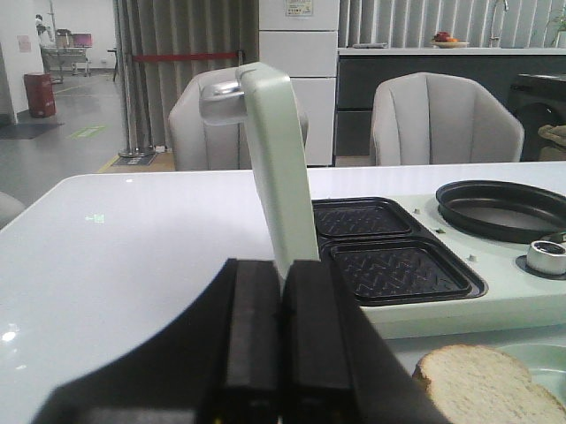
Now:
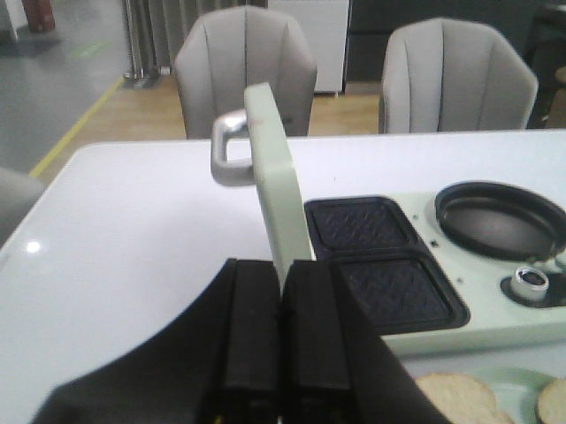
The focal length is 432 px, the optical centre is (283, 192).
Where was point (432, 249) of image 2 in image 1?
[438, 235]
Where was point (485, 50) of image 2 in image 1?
[469, 99]
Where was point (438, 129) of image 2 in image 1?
hidden
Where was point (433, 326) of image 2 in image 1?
[448, 297]
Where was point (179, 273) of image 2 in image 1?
[162, 276]
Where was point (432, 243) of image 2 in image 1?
[436, 231]
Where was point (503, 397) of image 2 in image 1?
[537, 378]
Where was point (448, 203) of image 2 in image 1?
[450, 201]
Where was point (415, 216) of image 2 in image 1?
[416, 211]
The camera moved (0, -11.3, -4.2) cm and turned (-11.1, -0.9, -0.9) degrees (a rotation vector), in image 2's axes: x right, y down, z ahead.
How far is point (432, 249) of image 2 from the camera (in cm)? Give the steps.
Same point in image 1: (438, 235)
Lens distortion: small
With the camera's turn undone = (438, 235) rotated by (11.1, 0.9, 0.9) degrees = (446, 154)
Shift in y = 154 - 249 = -95 px
Pixels from centre = 154 - 192 = -38 px
Depth = (focal length * move down - pixels from centre * move ahead) / shift = (432 * (-11.3) - (-38) * (-4.2)) / (-95) = (-4881.6 - 159.6) / (-95) = -5041.2 / (-95) = 53.1 cm
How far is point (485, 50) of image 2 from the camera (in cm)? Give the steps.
Same point in image 1: (469, 99)
Lens distortion: small
With the camera's turn undone = (469, 99) rotated by (11.1, 0.9, 0.9) degrees = (492, 9)
Shift in y = 9 - 50 = -41 px
Pixels from centre = 9 - 192 = -183 px
Depth = (focal length * move down - pixels from centre * move ahead) / shift = (432 * (-11.3) - (-183) * (-4.2)) / (-41) = (-4881.6 - 768.6) / (-41) = -5650.2 / (-41) = 137.8 cm
